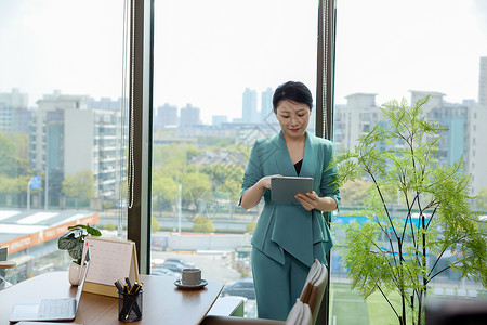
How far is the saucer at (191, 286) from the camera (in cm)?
233.2
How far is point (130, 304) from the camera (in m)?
1.920
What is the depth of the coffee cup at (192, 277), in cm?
235.9
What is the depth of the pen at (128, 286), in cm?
194.3
